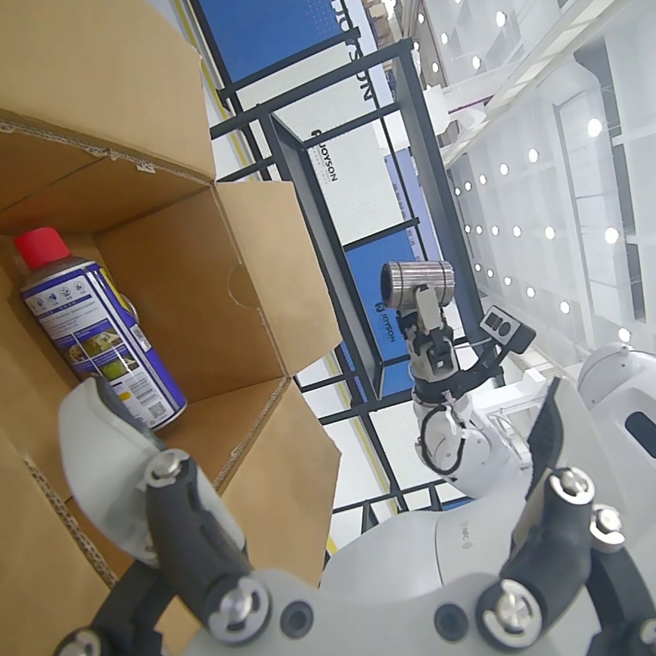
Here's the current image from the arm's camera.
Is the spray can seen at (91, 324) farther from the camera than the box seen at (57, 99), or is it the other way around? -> the spray can
